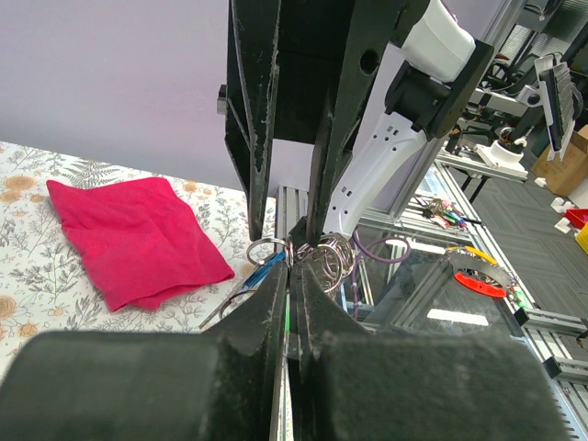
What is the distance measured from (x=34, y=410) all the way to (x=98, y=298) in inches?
21.98

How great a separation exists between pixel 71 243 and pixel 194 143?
0.331 metres

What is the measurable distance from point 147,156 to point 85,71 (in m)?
0.199

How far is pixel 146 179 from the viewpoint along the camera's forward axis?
28.23 inches

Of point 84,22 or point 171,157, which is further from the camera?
point 171,157

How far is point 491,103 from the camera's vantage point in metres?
0.838

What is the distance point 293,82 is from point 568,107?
2.652ft

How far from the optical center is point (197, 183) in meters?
0.789

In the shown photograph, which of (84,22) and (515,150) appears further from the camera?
(515,150)

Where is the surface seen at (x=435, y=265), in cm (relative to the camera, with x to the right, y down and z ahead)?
(31.4, 8.9, 80.0)

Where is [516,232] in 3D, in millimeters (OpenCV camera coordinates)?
(1833, 62, 2941)

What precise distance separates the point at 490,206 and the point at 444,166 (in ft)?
7.487

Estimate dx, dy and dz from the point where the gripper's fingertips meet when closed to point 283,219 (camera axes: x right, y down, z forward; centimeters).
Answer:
(-2.4, -3.2, 62.2)

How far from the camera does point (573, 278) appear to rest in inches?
103.92

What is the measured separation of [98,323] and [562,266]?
324.1 centimetres

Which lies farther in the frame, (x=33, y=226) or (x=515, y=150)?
(x=515, y=150)

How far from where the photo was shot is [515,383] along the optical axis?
0.100 feet

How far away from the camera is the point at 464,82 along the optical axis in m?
0.435

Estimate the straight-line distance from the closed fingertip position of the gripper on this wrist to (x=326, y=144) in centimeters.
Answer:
5.5

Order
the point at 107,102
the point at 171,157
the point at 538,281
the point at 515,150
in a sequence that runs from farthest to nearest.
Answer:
the point at 538,281 → the point at 515,150 → the point at 171,157 → the point at 107,102

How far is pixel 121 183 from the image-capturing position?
690mm

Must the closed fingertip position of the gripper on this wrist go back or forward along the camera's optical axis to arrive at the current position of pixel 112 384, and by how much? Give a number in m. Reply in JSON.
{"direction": "back", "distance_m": 0.119}

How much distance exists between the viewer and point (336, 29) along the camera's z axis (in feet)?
0.487

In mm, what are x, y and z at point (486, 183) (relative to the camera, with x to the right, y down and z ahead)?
(1919, -425, 3578)

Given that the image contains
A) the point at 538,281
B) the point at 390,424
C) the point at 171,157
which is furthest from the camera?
the point at 538,281

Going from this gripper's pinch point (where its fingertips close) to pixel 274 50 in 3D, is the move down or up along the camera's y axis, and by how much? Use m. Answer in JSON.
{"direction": "up", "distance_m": 0.089}

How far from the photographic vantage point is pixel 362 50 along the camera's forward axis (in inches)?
5.69
